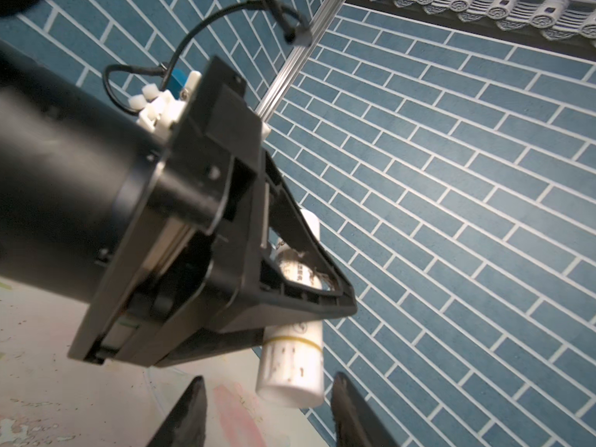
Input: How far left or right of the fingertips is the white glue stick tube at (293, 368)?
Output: 11 mm to the right
